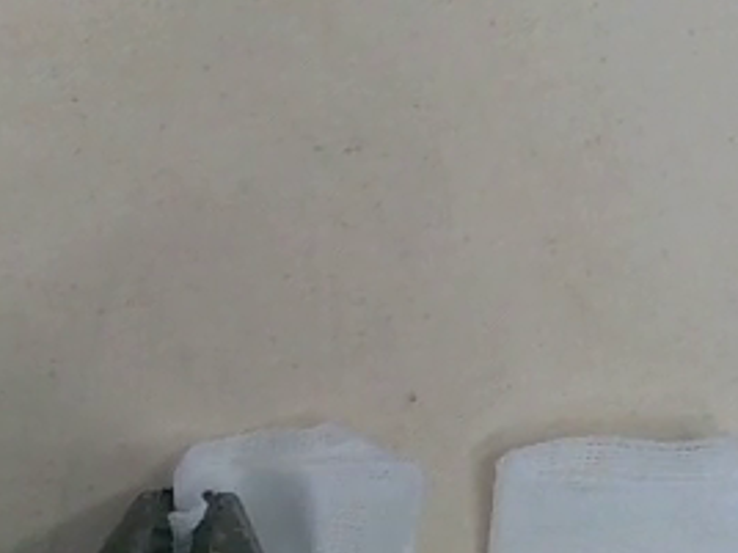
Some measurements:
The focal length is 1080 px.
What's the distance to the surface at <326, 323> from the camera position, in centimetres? The depth is 15.3 centimetres.
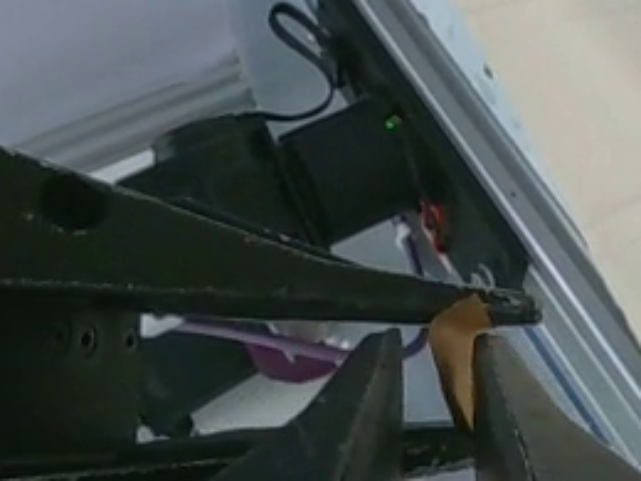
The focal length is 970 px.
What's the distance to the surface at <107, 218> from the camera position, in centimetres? The depth is 13.9 centimetres.
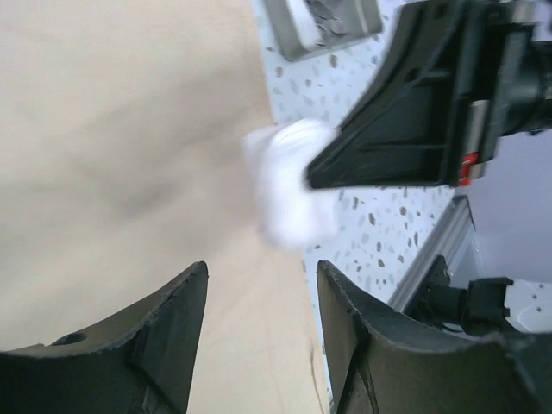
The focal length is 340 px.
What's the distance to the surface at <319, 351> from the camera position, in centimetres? The depth is 40.3 centimetres.
